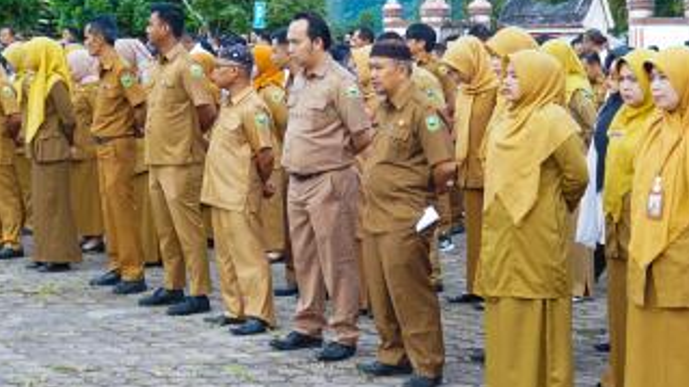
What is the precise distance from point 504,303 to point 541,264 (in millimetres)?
270

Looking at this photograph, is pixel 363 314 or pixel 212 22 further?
pixel 212 22

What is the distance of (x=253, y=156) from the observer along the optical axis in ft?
28.5

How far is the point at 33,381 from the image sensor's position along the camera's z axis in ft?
24.1

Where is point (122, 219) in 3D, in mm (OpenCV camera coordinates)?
(-1612, 187, 10063)

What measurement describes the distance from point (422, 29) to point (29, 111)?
319 cm

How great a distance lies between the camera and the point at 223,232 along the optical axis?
28.9 ft

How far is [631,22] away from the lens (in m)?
32.1

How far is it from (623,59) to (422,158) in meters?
1.15

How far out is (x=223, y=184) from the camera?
345 inches

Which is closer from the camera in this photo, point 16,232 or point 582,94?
point 582,94

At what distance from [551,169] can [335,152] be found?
1804 millimetres

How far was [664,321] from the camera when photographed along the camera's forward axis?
18.7 ft

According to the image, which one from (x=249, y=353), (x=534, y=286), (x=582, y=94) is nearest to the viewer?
(x=534, y=286)

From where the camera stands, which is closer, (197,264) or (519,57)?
(519,57)

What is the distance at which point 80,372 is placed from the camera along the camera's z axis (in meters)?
7.56

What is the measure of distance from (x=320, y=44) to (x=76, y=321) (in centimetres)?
254

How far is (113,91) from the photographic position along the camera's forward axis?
10023 millimetres

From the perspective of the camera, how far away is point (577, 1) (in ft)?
175

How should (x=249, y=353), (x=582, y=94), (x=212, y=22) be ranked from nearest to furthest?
(x=249, y=353) → (x=582, y=94) → (x=212, y=22)

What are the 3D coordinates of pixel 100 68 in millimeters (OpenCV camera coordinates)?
(-1789, -918, 10138)

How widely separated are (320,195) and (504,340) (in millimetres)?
1867

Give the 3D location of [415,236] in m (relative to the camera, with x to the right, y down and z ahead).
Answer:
(0.37, 0.22, 7.26)
